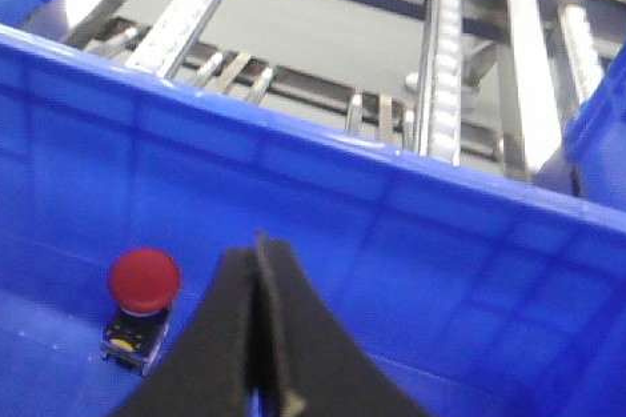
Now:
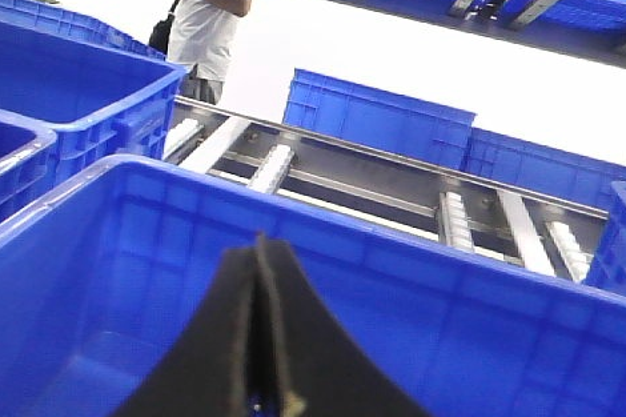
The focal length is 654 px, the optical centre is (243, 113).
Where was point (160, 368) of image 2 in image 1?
on the gripper
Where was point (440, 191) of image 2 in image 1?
out of view
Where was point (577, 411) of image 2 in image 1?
[531, 335]
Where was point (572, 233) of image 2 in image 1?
[587, 21]
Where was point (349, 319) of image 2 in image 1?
[244, 223]
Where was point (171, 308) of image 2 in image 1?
[22, 198]
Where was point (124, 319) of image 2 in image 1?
out of view
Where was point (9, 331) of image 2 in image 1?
out of view
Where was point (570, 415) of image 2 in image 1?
[522, 338]
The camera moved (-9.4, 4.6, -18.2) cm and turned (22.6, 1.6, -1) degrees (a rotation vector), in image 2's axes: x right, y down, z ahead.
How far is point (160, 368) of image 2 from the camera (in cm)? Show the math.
In image 1: it moves with the camera, so can't triangulate
Depth ~ 7.5 cm
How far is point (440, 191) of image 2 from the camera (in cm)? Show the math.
In image 1: out of view, so can't triangulate
Depth ~ 116.3 cm
